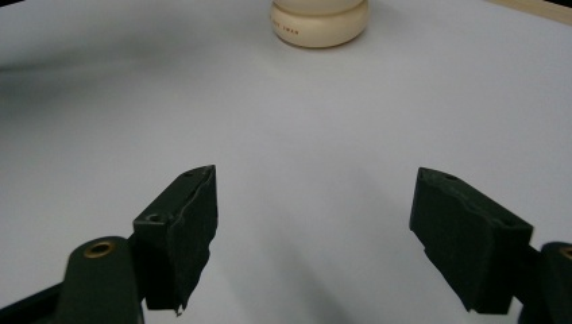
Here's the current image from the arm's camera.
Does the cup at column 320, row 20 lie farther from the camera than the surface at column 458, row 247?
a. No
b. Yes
b.

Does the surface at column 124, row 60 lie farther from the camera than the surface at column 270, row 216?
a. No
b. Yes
b.

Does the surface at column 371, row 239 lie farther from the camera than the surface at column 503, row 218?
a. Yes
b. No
a.

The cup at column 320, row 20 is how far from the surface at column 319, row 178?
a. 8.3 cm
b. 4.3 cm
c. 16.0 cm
c.

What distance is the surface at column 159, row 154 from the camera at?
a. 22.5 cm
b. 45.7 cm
a.

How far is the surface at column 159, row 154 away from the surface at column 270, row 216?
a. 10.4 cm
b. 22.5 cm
a.

